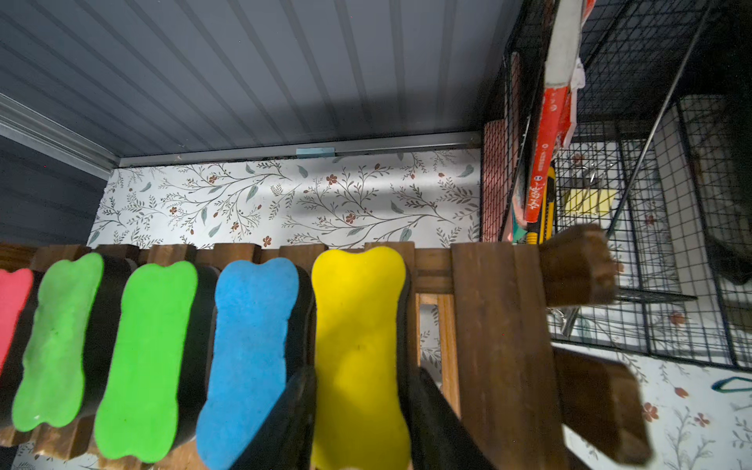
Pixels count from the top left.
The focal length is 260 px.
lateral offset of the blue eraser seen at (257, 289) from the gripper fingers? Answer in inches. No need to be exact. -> Left by 2 inches
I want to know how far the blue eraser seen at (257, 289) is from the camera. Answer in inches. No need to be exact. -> 4 inches
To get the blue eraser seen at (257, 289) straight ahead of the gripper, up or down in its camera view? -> Up
